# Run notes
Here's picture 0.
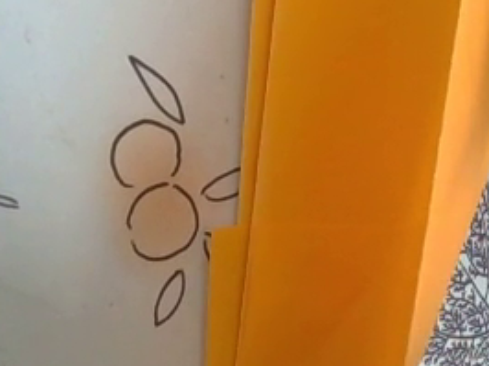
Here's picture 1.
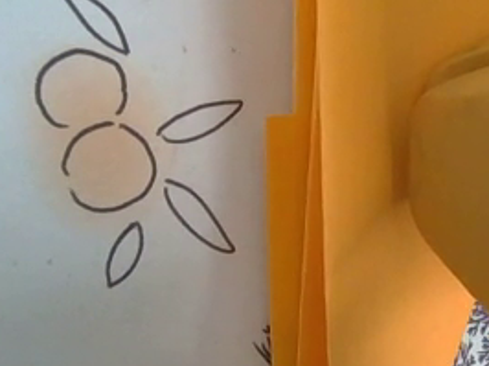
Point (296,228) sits 9 cm from the camera.
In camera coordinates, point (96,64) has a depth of 8 cm.
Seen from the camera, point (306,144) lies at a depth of 9 cm.
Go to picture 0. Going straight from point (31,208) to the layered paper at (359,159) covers 4 cm.
